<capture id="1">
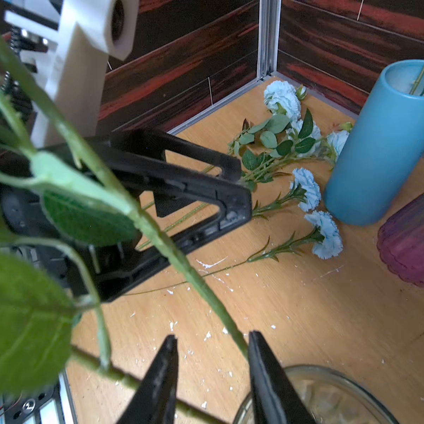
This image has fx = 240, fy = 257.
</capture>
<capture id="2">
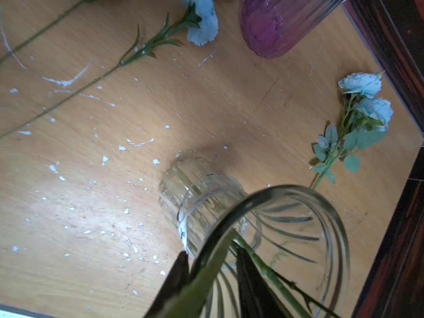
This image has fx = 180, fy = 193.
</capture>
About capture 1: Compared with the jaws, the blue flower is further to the right in the image.
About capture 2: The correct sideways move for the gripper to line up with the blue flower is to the right.
